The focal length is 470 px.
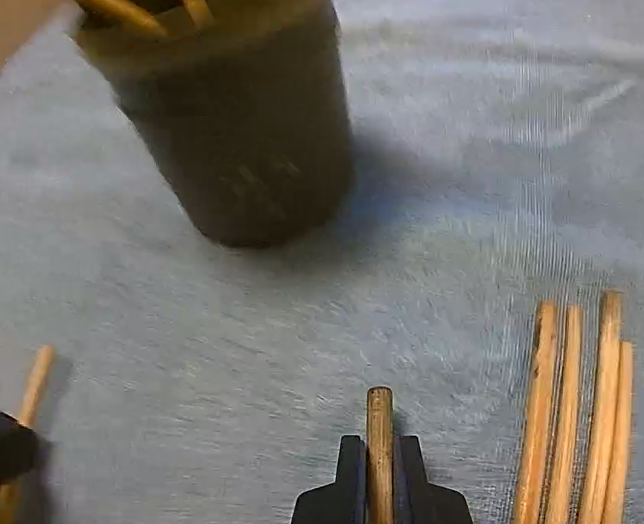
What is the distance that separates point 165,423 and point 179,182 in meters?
0.082

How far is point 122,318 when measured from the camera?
0.580 ft

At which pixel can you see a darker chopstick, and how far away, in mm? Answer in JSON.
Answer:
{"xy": [381, 411], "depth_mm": 130}

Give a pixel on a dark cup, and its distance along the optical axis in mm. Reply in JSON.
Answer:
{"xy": [241, 128], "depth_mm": 129}

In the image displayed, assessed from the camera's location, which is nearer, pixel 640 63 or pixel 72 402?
pixel 72 402

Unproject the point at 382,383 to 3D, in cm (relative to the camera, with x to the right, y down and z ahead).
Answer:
(1.9, 3.8, 14.5)

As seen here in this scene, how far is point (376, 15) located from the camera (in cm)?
26.2

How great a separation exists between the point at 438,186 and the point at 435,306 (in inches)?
2.10

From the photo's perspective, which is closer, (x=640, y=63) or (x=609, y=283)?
(x=609, y=283)

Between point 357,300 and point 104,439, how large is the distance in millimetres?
106

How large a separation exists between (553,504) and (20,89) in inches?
17.76

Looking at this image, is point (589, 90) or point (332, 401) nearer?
point (332, 401)

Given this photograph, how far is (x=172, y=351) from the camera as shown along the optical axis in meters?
0.164

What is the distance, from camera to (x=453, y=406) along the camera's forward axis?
5.36 inches

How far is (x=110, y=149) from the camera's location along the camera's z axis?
238 millimetres

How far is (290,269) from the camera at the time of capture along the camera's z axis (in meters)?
0.173

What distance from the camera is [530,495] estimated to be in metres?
0.114

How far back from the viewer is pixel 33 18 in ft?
2.998

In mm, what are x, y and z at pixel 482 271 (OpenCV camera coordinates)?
(56, 2, 159)
